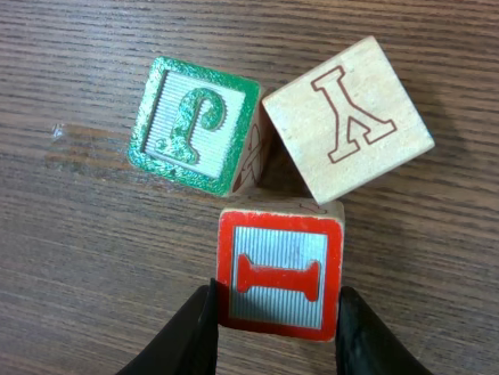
Should you shift left or right to be lined up with the green-faced cube located at (x=202, y=133)?
Left.
In the wrist camera image, does the gripper need to move up or down to point straight at the red-faced cube located at (x=279, y=234)?
Up.
quick one: wrist camera frame, up or down for the fingers to point at the green-faced cube located at (x=202, y=133)
Up.
